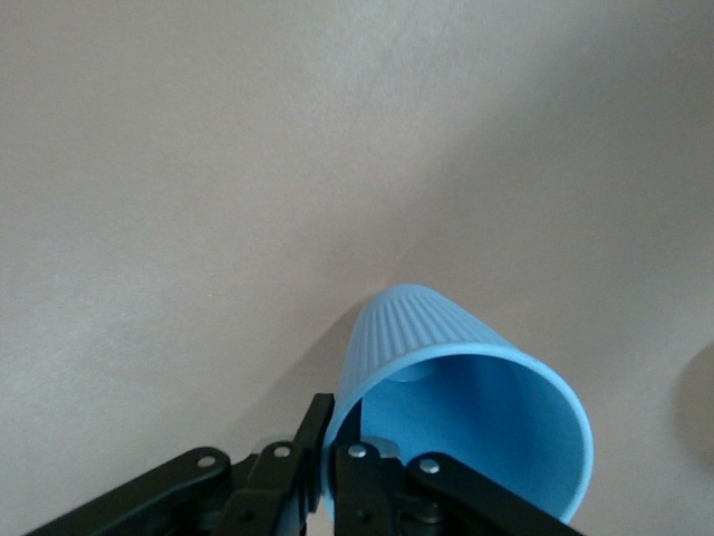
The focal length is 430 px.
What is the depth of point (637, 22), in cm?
24.9
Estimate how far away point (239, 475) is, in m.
0.11
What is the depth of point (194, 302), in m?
0.25
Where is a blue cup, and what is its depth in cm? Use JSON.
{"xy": [440, 384], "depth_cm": 23.6}
